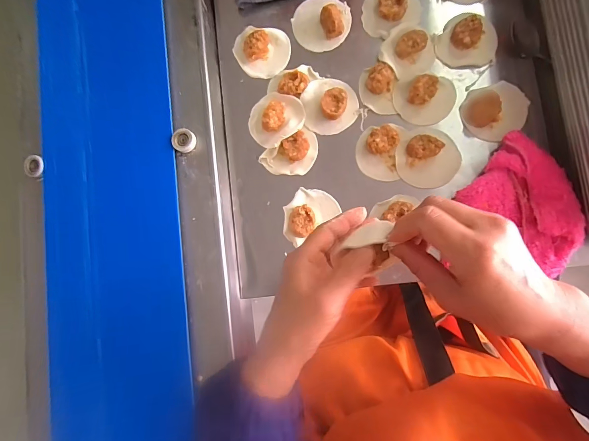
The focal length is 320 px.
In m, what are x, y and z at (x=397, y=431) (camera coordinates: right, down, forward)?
(0.078, 0.160, 0.240)

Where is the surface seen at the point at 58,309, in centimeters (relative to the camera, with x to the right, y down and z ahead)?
(-31.3, 11.8, 42.2)

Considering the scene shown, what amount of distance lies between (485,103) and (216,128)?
36.2cm

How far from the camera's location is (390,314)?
50.7 centimetres

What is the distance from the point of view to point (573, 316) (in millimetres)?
212

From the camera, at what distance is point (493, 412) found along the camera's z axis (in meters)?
0.26

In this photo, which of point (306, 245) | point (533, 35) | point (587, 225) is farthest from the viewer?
point (533, 35)

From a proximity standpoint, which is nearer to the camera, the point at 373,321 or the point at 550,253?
the point at 550,253

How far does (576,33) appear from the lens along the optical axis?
0.37 metres

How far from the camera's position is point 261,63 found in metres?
0.48

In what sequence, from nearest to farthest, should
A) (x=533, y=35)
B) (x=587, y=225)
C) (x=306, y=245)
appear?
(x=306, y=245) < (x=587, y=225) < (x=533, y=35)

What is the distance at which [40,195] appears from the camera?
0.44m

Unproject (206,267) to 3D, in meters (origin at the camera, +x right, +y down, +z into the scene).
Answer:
(-0.114, 0.061, 0.411)

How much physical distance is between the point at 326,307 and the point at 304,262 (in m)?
0.04

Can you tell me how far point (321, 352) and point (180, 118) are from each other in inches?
14.55

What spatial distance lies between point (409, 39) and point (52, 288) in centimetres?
59.1

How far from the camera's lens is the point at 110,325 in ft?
1.38

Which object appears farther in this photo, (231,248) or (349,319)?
(349,319)

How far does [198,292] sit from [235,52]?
1.163ft

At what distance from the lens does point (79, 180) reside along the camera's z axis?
1.410 ft

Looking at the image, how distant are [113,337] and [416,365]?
0.39 m

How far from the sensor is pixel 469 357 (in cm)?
40.2

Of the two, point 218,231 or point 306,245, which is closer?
point 306,245
